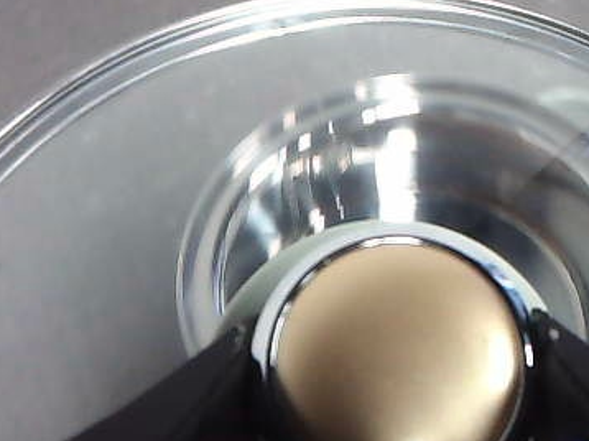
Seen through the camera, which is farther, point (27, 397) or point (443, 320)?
point (27, 397)

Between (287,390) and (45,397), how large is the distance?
1.304 feet

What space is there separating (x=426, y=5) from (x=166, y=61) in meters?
0.07

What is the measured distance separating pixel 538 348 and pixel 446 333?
0.02 metres

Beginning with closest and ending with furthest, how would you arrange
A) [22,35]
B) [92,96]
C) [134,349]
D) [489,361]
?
[489,361]
[92,96]
[134,349]
[22,35]

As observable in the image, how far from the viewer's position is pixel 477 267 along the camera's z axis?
0.11 m

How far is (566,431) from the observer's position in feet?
0.33

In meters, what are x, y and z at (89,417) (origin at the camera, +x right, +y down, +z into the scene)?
(-0.117, 0.113, 0.461)

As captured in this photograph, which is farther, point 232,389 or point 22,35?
point 22,35

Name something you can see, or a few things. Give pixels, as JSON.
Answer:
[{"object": "glass lid", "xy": [73, 218]}]

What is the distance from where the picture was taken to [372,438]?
101 mm

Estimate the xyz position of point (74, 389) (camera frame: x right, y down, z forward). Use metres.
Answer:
(-0.124, 0.096, 0.457)

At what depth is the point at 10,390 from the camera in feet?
1.58

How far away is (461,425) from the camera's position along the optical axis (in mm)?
100

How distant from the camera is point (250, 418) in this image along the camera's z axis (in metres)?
0.12

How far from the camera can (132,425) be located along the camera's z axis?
96 mm

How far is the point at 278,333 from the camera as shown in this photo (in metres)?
0.11

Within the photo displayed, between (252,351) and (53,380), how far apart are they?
1.218 ft
